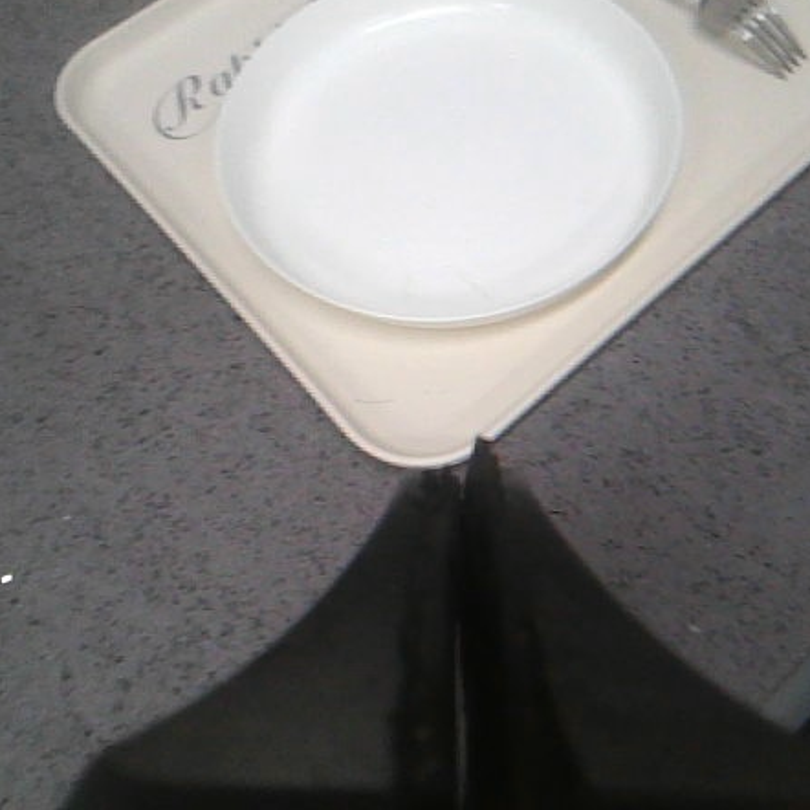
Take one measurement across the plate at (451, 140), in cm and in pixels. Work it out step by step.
True size ~ 18.3 cm
Opposite edges: (217, 143), (680, 143)
Size in pixels = 680 - 217 = 463 px
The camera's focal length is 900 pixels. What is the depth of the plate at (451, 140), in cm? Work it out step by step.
Depth = focal length * true size / size in pixels = 900 * 18.3 / 463 = 35.6 cm
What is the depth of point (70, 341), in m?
0.348
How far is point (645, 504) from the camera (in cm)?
29.3
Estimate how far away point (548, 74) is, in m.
0.386
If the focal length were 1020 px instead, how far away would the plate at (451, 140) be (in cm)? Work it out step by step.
Depth = focal length * true size / size in pixels = 1020 * 18.3 / 463 = 40.3 cm
